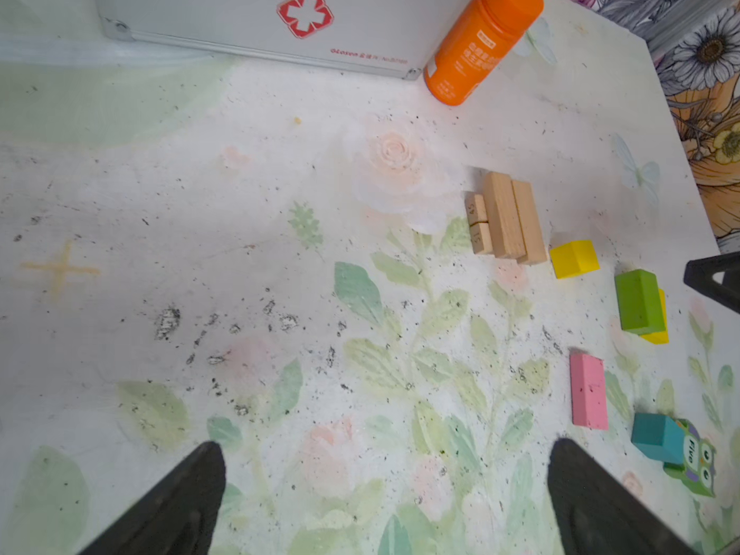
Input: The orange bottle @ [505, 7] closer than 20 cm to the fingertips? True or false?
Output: false
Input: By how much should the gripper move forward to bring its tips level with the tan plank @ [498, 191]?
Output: 25.5 cm
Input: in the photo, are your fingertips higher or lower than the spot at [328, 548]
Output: higher
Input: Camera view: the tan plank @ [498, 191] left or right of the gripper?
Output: right
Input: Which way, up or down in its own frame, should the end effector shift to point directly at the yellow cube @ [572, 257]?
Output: down
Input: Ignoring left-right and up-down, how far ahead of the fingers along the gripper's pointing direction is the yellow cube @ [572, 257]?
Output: 25.5 cm
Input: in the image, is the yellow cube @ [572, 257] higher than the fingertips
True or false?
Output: true
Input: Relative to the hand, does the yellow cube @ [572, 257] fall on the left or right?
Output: right
